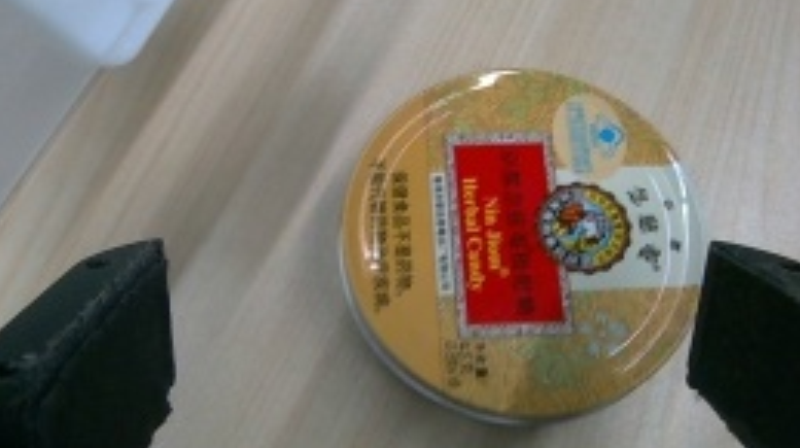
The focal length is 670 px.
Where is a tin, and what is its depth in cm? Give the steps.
Position in the image: (523, 236)
Edges: (522, 72), (522, 421)
Apparent size = 421 - 72 = 349 px
Real size ≈ 6.9 cm
Distance from the camera = focal length * real size / apparent size = 670 * 6.9 / 349 = 13.2 cm
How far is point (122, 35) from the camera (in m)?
0.106
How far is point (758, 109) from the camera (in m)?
0.163
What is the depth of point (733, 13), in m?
0.171
